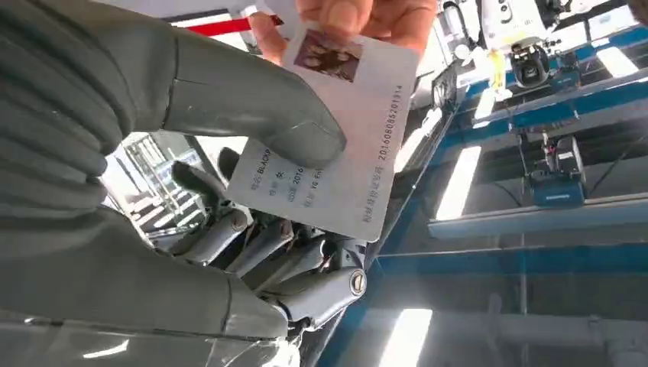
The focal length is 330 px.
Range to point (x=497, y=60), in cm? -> Roughly 166.6 cm
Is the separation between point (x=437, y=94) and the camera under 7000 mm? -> Yes
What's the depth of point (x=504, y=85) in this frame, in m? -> Roughly 1.718 m
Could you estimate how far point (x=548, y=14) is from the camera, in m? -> Roughly 1.521 m
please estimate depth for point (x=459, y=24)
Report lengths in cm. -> Roughly 186.5 cm
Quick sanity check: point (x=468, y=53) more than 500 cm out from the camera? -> No
